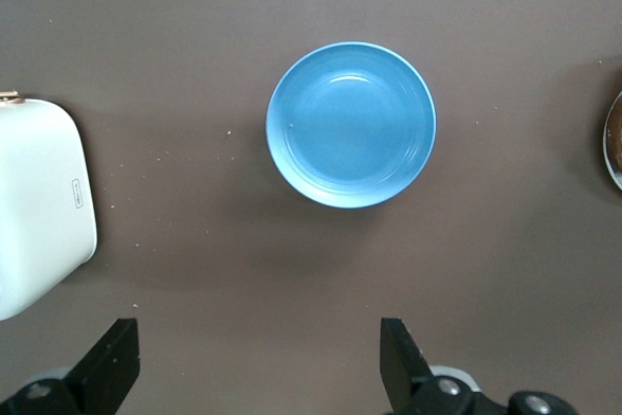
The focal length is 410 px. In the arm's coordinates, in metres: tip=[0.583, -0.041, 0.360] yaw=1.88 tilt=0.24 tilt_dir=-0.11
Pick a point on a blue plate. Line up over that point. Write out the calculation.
Blue plate: at (352, 116)
Going straight down, the gripper lands at: (307, 132)
Error right in the image ≈ 0.055 m
Error up in the image ≈ 0.018 m
Image right, in the arm's axes = (cos(yaw), sin(yaw)) = (cos(1.88), sin(1.88)) = (-0.304, 0.953)
Image up, in the arm's axes = (-sin(yaw), cos(yaw)) = (-0.953, -0.304)
Move = error right × image right + error up × image up = 0.055 × (-0.304, 0.953) + 0.018 × (-0.953, -0.304) = (-0.034, 0.047) m
New position = tip + move = (0.583, -0.041) + (-0.034, 0.047) = (0.549, 0.006) m
Length of the move = √((-0.034)² + 0.047²) = 0.058 m
Lined up to begin with (within 0.02 m)? 0.058 ≥ 0.02, so no
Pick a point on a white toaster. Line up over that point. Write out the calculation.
White toaster: at (19, 204)
Going straight down, the gripper lands at: (307, 132)
Error right in the image ≈ -0.291 m
Error up in the image ≈ -0.047 m
Image right, in the arm's axes = (cos(yaw), sin(yaw)) = (cos(1.88), sin(1.88)) = (-0.304, 0.953)
Image up, in the arm's axes = (-sin(yaw), cos(yaw)) = (-0.953, -0.304)
Move = error right × image right + error up × image up = -0.291 × (-0.304, 0.953) + (-0.047) × (-0.953, -0.304) = (0.133, -0.263) m
New position = tip + move = (0.583, -0.041) + (0.133, -0.263) = (0.716, -0.304) m
Length of the move = √(0.133² + (-0.263)²) = 0.295 m
Lined up to begin with (within 0.02 m)? 0.295 ≥ 0.02, so no
